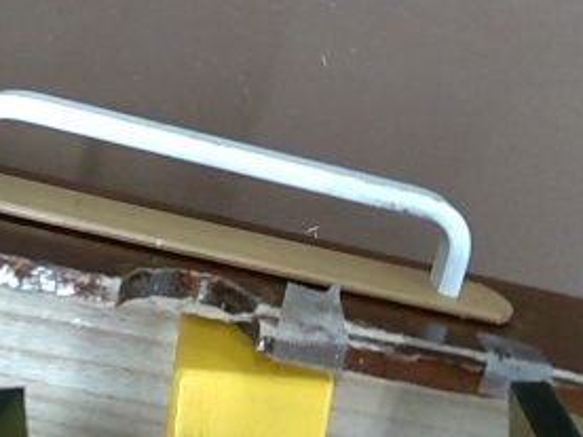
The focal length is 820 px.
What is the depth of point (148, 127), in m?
0.248
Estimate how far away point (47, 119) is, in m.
0.243
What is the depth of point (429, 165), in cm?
41.3
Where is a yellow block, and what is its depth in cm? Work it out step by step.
Pixel: (246, 414)
Edges: (169, 412), (326, 432)
Size in pixels = sqrt((326 - 169)^2 + (432 - 412)^2) = 158 px
True size ≈ 4.8 cm
Distance = focal length * true size / size in pixels = 820 * 4.8 / 158 = 24.9 cm
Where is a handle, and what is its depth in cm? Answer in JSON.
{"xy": [49, 110], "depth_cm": 24.3}
